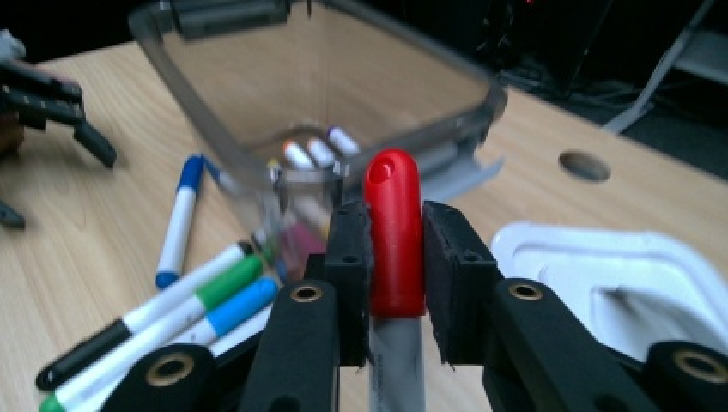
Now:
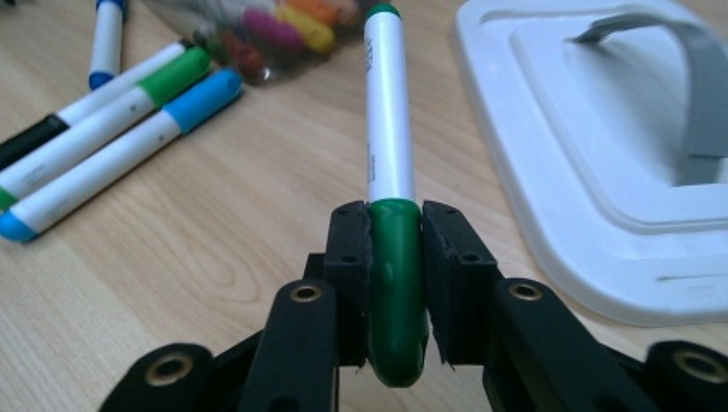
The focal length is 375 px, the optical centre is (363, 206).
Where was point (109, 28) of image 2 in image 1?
[182, 218]
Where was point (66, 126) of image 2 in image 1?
[129, 333]
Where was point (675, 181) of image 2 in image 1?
out of view
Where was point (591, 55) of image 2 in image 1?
[618, 309]
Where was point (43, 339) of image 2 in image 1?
out of view
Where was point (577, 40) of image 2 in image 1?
[605, 292]
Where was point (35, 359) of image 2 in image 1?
out of view
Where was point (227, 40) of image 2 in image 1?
[281, 254]
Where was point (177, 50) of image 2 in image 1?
[237, 254]
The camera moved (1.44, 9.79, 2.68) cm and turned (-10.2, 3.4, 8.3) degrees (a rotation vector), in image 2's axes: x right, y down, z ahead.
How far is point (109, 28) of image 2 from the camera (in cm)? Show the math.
Match in image 1: (182, 218)
Lens distortion: small
Corrected for the turn = (182, 218) rotated by (10.2, -3.4, -8.3) degrees = (152, 179)
Parallax in y = 179 - 28 = 151 px
Pixels from centre = 179 - 206 = -27 px
Depth = (focal length * move down - pixels from centre * move ahead) / parallax = (375 * 9.79 - (-27) * 2.68) / 151 = (3671.25 - (-72.36)) / 151 = 3743.61 / 151 = 24.8 cm
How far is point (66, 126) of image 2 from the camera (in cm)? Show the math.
Match in image 1: (129, 333)
Lens distortion: small
Corrected for the turn = (129, 333) rotated by (10.2, -3.4, -8.3) degrees = (126, 299)
Parallax in y = 299 - 126 = 173 px
Pixels from centre = 299 - 206 = 93 px
Depth = (focal length * move down - pixels from centre * move ahead) / parallax = (375 * 9.79 - 93 * 2.68) / 173 = (3671.25 - 249.24) / 173 = 3422.01 / 173 = 19.8 cm
